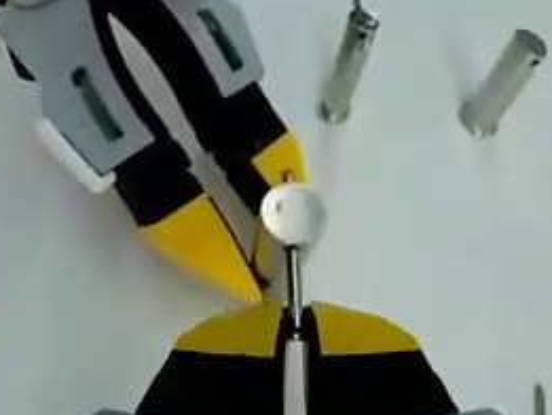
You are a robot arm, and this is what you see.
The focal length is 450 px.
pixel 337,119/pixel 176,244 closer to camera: pixel 176,244
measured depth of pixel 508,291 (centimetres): 19.2
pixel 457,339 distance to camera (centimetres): 17.9
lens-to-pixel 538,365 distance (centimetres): 17.6
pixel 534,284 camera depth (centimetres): 19.4
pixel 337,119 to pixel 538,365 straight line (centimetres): 15.9
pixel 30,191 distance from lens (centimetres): 18.3
